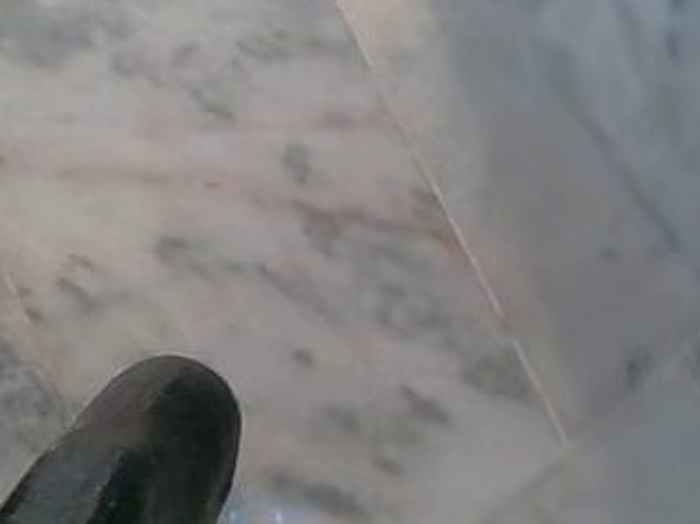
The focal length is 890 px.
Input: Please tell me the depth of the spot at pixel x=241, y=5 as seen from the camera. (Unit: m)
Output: I'd estimate 0.711 meters.
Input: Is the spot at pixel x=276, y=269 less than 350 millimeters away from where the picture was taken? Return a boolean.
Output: False
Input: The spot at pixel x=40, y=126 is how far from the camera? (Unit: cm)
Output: Roughly 69.5 centimeters.
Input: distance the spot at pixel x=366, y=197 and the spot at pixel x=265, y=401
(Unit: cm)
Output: approx 17.2 centimeters
